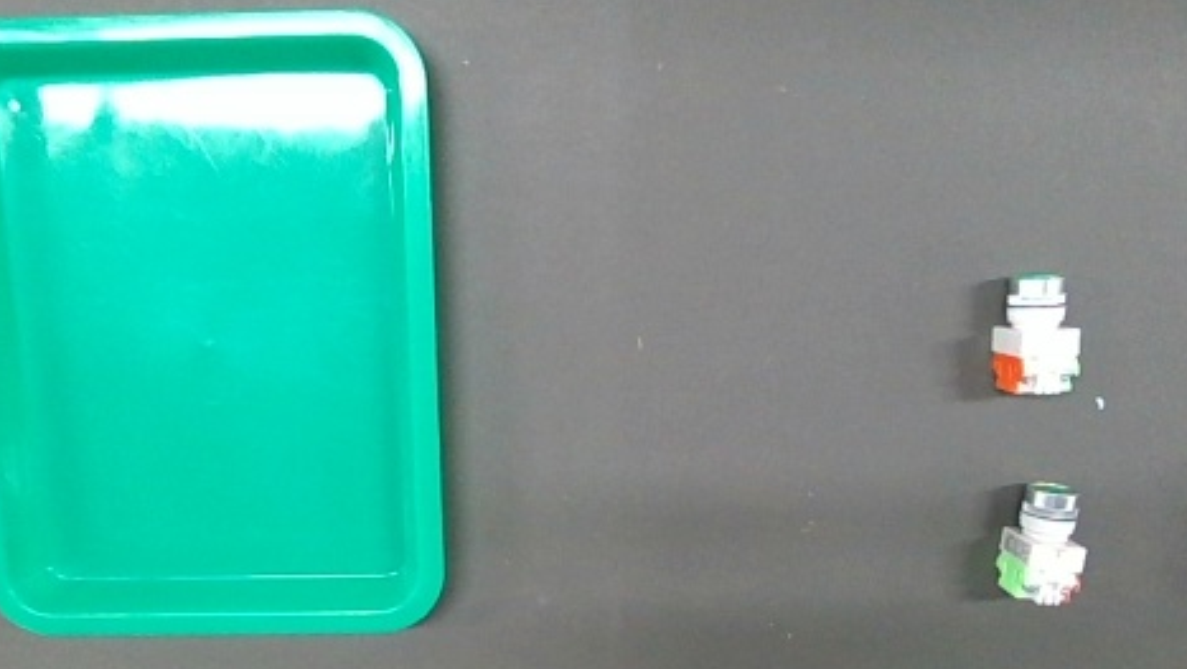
Would placing the green tray at (189, 342) require less free space than placing the green buttons at (1038, 337)?
no
If held right in front of the wrist camera, which would block less of the view, the green buttons at (1038, 337) or the green tray at (189, 342)?
the green buttons
Drag the green tray at (189, 342) horizontally toward the nearest side edge of the frame. Which of its sides is at the back, left or right?
right
Rotate the picture 90 degrees clockwise: which edge, top or bottom, is the green buttons at (1038, 337) now closer to?
bottom
